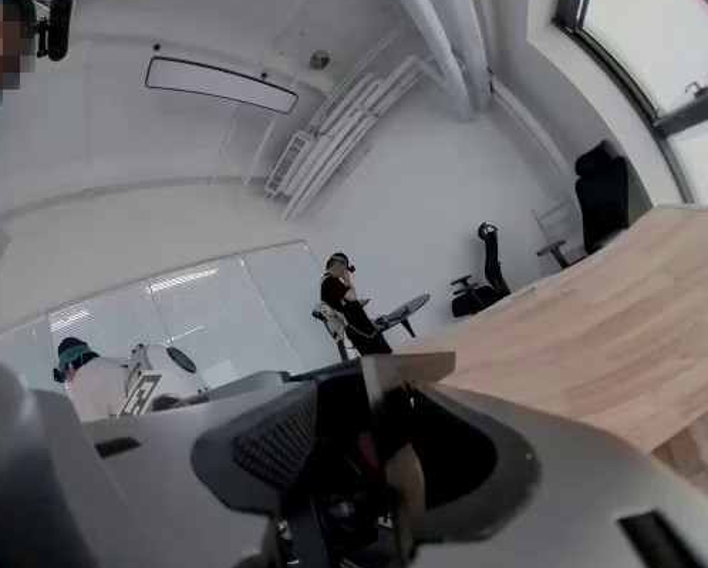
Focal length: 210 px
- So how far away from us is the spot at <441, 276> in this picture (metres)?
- I'd estimate 2.502 m.
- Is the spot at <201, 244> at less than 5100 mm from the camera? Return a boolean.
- True
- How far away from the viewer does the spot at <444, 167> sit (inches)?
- Approximately 84.4 in.
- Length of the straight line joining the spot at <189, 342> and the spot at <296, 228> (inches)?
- Just about 88.7 in.
